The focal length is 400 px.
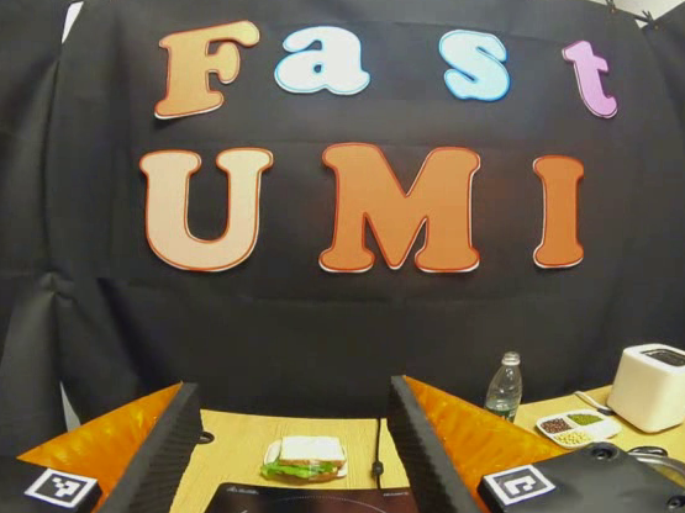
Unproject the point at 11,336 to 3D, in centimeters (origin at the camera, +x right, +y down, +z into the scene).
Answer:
(-71.3, 23.4, 63.1)

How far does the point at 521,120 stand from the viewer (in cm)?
83.5

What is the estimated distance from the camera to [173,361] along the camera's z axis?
33.43 inches

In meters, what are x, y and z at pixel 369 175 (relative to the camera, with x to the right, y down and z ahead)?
(0.061, -0.194, 0.826)

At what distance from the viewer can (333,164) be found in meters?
0.822

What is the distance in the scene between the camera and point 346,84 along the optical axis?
2.733ft

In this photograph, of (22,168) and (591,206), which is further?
(591,206)

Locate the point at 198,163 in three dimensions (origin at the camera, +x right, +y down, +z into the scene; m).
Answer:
(-0.321, -0.234, 0.816)

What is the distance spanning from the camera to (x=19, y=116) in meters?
0.663

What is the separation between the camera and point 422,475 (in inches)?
3.74

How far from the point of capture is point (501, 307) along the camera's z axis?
0.856 meters

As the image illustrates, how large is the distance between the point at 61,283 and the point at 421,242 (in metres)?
0.858

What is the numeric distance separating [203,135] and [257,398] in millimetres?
719

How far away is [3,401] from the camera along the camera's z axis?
55.8cm

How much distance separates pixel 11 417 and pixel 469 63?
143.4cm

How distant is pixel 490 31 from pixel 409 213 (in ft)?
2.004

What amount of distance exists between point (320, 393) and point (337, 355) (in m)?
0.119

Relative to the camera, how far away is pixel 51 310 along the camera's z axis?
0.759 m

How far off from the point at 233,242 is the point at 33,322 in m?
0.534
